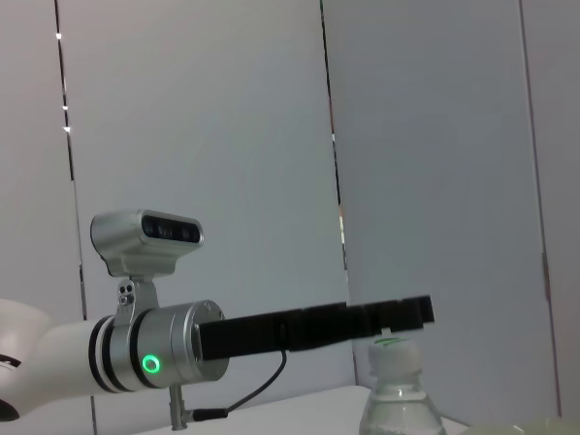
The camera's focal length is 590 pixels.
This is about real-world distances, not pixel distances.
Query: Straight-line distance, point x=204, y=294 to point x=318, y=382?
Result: 23.8 cm.
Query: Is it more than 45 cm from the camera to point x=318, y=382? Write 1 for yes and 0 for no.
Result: 1
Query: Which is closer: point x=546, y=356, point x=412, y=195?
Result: Point x=546, y=356.
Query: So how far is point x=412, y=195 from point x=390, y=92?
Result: 14.4 cm.
